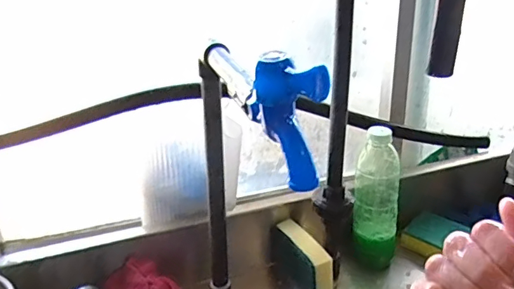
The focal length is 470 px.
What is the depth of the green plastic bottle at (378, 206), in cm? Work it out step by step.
Edge pixels: (379, 126), (372, 268)
True size ≈ 20.4 cm
Size in the image = √((379 − 372)² + (268 − 126)²) = 142 px
Distance = focal length × true size ÷ size in the image = 470 × 20.4 ÷ 142 = 67.5 cm
